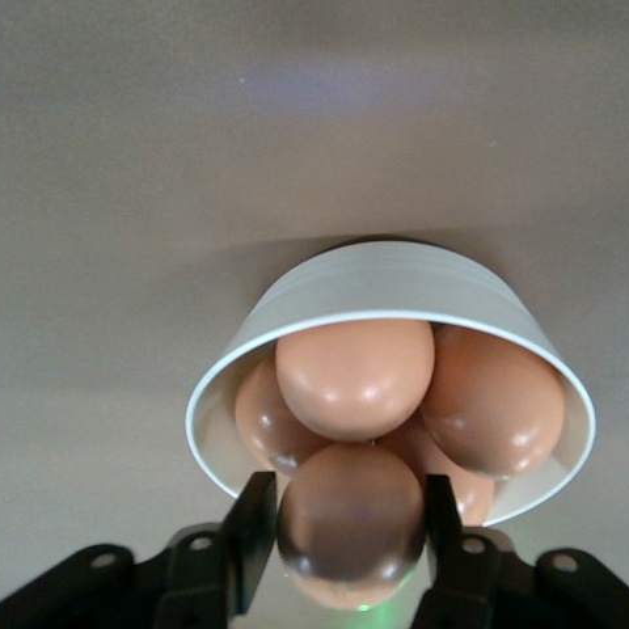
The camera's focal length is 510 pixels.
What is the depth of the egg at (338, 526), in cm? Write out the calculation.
Real size ≈ 3.8 cm
Edges: (278, 526), (425, 526)
Size in the image = 425 - 278 = 147 px
Depth = focal length * real size / size in the image = 510 * 3.8 / 147 = 13.2 cm
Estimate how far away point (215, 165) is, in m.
0.14
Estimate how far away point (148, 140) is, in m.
0.13
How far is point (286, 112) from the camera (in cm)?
12.6
